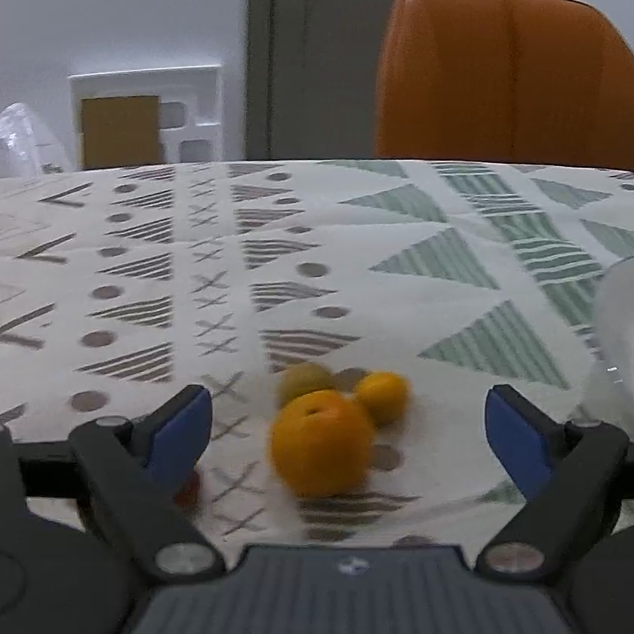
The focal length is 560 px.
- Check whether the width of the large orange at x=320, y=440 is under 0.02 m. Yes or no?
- no
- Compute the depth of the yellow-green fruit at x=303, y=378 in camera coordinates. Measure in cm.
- Around 24.2 cm.
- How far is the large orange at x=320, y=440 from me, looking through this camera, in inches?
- It's 8.0 in away.
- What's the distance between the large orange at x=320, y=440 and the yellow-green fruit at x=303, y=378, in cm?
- The distance is about 4.3 cm.
